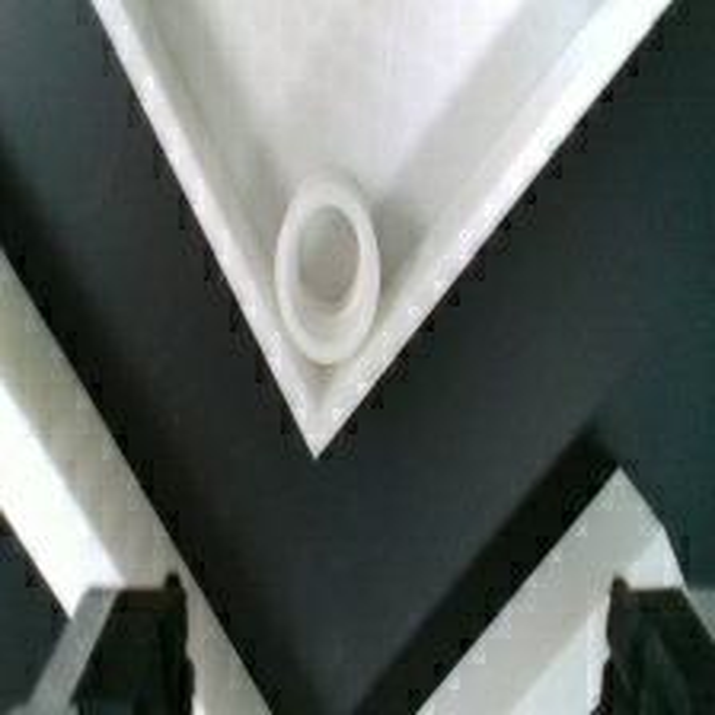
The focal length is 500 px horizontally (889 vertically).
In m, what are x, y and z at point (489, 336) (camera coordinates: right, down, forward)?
(0.045, -0.003, 0.180)

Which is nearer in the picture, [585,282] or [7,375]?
[7,375]

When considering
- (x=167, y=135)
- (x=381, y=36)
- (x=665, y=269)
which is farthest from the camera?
(x=665, y=269)

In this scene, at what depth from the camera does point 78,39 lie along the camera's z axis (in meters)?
0.159

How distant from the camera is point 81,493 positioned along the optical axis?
165mm

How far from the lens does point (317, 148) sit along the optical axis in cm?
16.5

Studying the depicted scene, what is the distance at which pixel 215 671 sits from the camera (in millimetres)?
184

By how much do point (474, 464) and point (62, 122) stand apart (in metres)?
0.155

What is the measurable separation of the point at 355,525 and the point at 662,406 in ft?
0.387

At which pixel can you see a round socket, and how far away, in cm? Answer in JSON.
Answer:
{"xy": [330, 266], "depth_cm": 16.6}

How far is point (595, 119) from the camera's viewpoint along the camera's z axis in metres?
0.170

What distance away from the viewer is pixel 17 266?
0.169 meters

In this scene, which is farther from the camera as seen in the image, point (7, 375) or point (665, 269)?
point (665, 269)

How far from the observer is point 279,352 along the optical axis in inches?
5.70

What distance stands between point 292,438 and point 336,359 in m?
0.046

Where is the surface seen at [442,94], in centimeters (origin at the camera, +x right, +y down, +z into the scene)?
(2.5, -4.6, 16.1)

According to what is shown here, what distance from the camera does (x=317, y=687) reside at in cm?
20.3

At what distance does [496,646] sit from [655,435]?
0.076m
